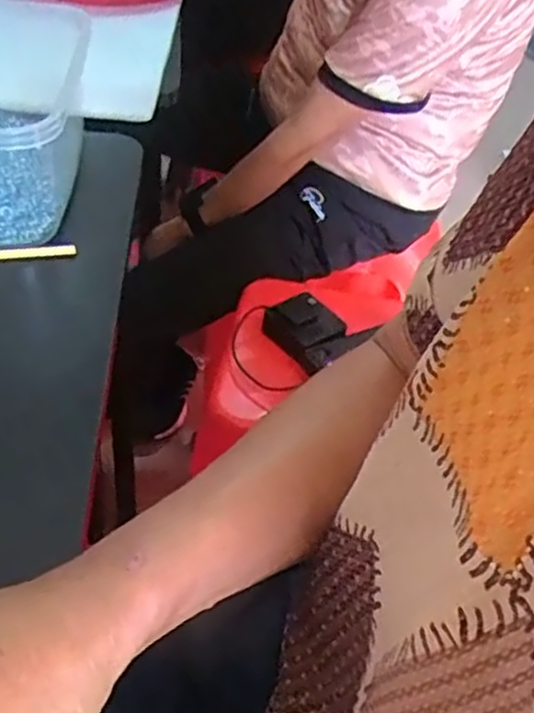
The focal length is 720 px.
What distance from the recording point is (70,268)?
484 millimetres

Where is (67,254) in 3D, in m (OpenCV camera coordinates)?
(-0.135, -0.069, 0.489)

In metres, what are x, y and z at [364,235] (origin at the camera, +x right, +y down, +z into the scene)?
(0.138, -0.172, 1.027)

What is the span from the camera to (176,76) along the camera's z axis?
76.2 cm

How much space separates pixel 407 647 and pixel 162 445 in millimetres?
1138

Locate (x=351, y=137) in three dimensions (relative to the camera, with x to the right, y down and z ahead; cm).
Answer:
(10.8, -27.9, 92.6)

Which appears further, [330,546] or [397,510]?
[330,546]

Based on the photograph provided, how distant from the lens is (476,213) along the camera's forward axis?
0.32m

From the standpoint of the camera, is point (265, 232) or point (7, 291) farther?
point (265, 232)

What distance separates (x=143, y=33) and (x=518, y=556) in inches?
32.48

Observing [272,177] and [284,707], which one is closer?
[284,707]

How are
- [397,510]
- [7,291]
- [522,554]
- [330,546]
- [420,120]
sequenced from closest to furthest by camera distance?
[522,554], [397,510], [330,546], [7,291], [420,120]

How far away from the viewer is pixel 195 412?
1.43 meters

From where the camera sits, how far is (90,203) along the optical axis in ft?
1.73

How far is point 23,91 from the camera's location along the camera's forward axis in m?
0.76

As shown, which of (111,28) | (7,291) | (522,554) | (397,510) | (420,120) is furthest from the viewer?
(420,120)

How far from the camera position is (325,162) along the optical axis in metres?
0.96

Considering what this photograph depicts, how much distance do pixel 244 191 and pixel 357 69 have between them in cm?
22.6

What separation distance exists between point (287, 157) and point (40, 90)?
1.021ft

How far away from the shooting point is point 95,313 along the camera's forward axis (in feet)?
1.51

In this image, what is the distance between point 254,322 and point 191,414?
0.59 m

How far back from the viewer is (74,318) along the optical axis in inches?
17.89

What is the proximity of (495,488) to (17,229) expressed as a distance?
0.39 m
